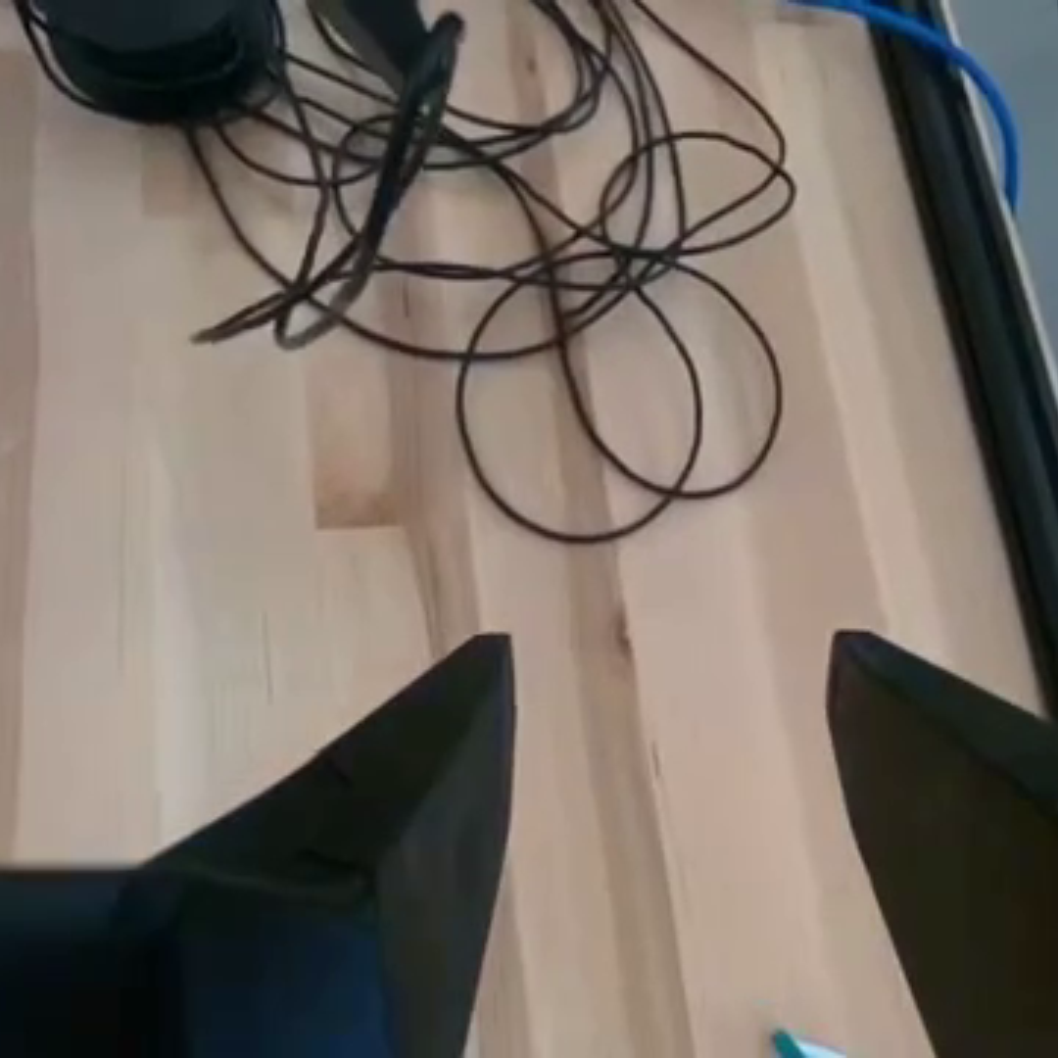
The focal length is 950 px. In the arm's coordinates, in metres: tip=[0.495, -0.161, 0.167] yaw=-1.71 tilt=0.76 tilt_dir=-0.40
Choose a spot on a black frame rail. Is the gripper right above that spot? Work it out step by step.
Black frame rail: pixel (985, 324)
Where the gripper would land: (478, 797)
Gap right in the picture ≈ 0.169 m
Gap up in the picture ≈ 0.163 m
Picture right, in the arm's axes = (cos(yaw), sin(yaw)) = (cos(-1.71), sin(-1.71)) = (-0.139, -0.990)
Picture up, in the arm's axes = (-sin(yaw), cos(yaw)) = (0.990, -0.139)
Move = gap right × picture right + gap up × picture up = 0.169 × (-0.139, -0.990) + 0.163 × (0.990, -0.139) = (0.138, -0.190) m
New position = tip + move = (0.495, -0.161) + (0.138, -0.190) = (0.633, -0.351) m
Distance to move = √(0.138² + (-0.190)²) = 0.235 m
Lined up (within 0.02 m)? 0.235 ≥ 0.02, so no
